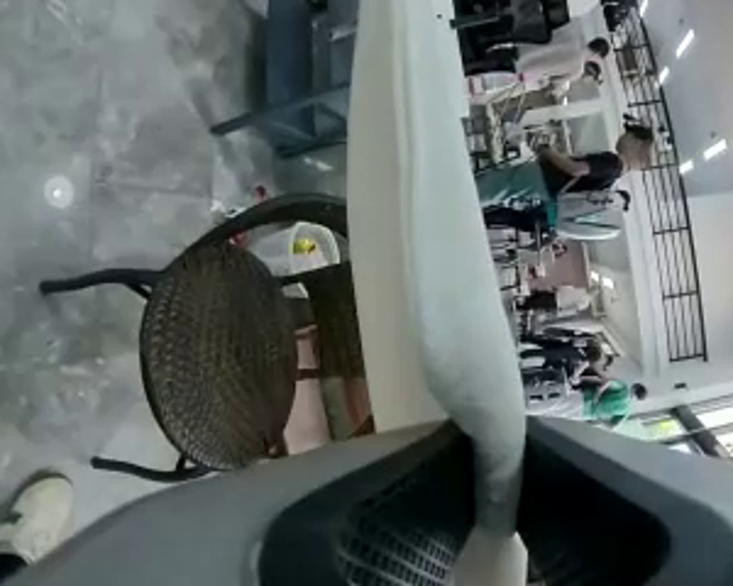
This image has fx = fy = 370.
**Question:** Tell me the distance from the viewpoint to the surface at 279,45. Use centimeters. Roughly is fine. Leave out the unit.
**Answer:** 123

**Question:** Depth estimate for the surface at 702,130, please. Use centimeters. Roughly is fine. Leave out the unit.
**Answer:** 407

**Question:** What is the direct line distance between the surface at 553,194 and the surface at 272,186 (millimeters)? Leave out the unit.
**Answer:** 1600

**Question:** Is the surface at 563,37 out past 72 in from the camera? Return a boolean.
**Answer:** true

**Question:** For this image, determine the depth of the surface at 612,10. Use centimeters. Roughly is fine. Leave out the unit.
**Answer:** 450

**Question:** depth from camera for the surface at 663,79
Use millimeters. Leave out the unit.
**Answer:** 4422

